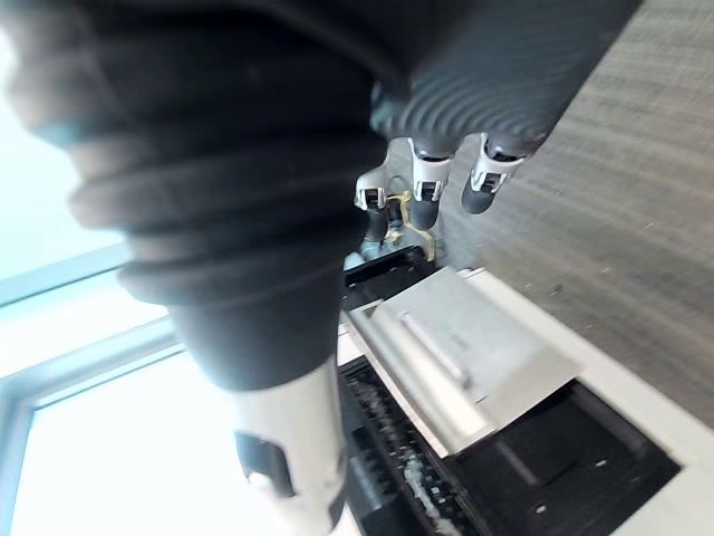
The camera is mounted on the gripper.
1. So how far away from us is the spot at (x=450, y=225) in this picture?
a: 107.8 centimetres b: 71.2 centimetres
a
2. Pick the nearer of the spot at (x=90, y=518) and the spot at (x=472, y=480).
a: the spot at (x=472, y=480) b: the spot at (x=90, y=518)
a
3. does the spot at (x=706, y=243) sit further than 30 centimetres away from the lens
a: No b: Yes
b
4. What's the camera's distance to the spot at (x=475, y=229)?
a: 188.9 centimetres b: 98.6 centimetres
b
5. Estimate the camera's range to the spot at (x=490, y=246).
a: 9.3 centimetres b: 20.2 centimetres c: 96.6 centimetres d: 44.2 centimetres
c
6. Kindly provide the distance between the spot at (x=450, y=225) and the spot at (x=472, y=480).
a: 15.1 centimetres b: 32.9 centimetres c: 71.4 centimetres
c
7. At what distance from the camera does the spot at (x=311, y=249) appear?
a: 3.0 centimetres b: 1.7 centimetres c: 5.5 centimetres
c
